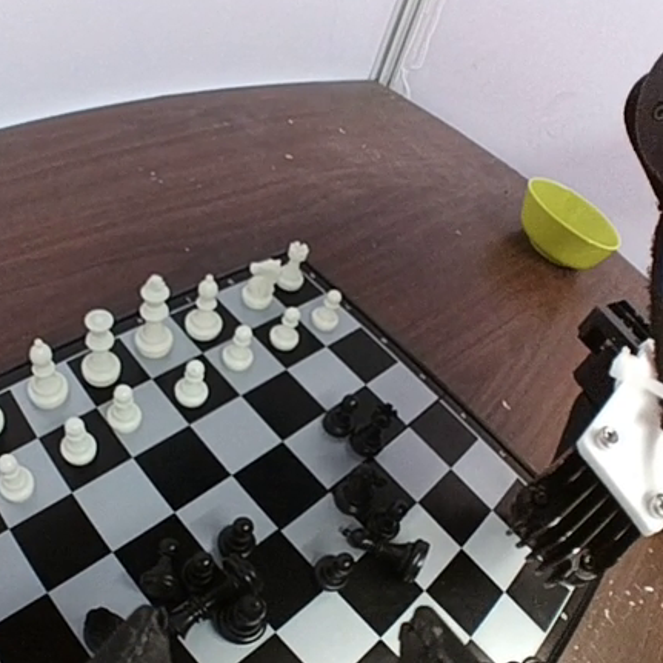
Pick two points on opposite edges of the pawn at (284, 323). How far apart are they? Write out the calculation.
Real size ≈ 2.3 cm
Edges: (284, 309), (284, 351)
Apparent size = 351 - 309 = 42 px
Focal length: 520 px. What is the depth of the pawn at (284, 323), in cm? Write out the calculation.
Distance = focal length · real size / apparent size = 520 · 2.3 / 42 = 28.5 cm
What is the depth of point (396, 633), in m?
0.20
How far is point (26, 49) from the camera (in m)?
0.39
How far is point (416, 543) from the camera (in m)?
0.21
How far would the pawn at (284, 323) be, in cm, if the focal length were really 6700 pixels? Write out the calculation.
Distance = focal length · real size / apparent size = 6700 · 2.3 / 42 = 366.9 cm
